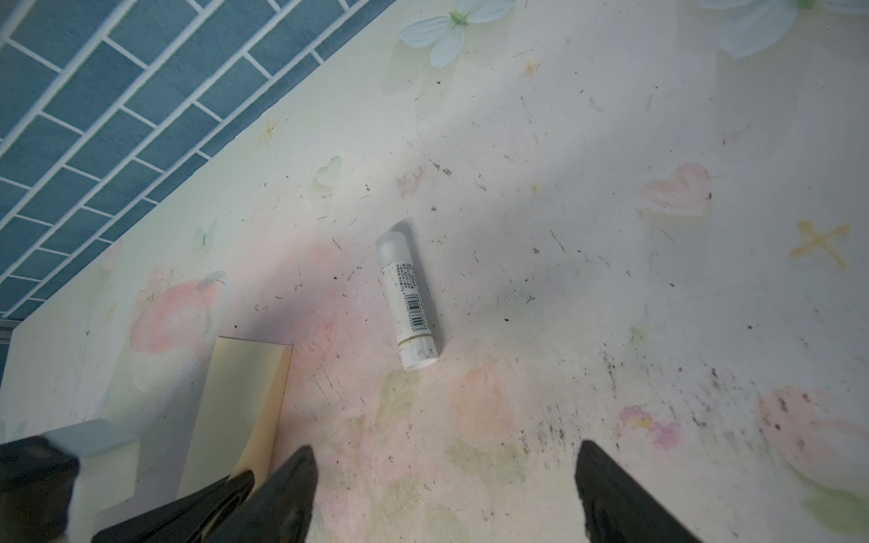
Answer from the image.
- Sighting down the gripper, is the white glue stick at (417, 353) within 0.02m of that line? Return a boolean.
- false
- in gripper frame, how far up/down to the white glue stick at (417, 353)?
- down 0.042m
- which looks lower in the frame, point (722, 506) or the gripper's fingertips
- point (722, 506)
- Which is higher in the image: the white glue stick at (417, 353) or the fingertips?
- the white glue stick at (417, 353)
